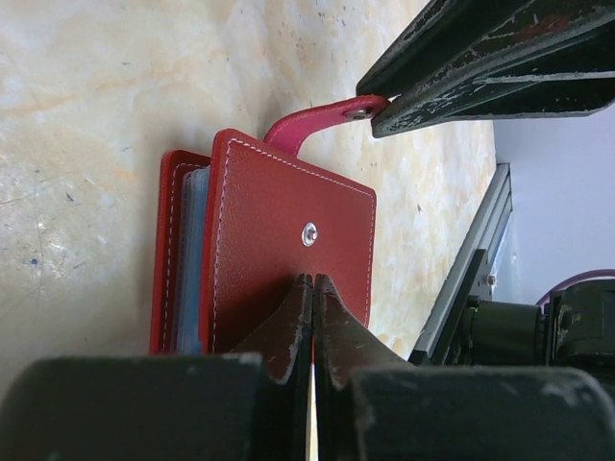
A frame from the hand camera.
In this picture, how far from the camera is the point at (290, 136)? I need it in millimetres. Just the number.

149

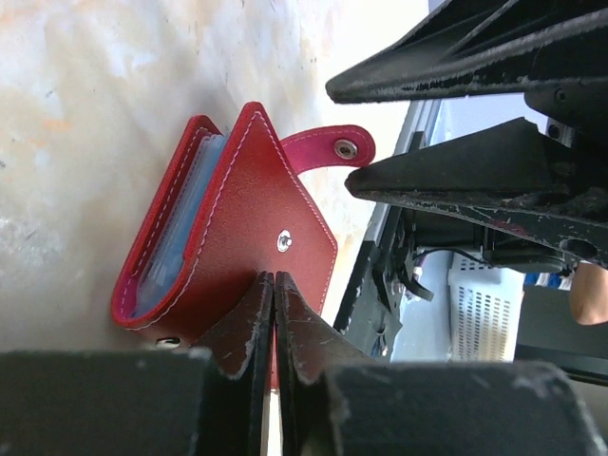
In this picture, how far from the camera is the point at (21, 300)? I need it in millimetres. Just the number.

86

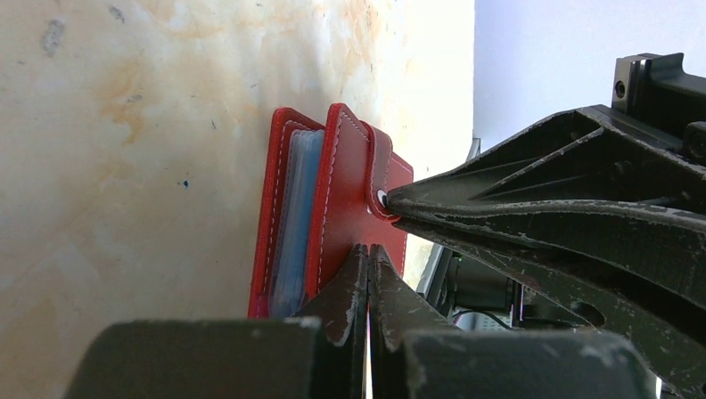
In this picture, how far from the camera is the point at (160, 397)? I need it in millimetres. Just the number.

30

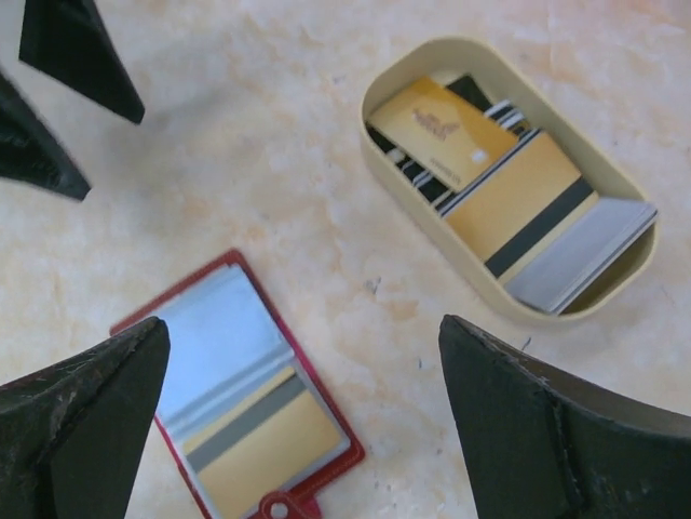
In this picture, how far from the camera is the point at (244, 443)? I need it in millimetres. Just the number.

280

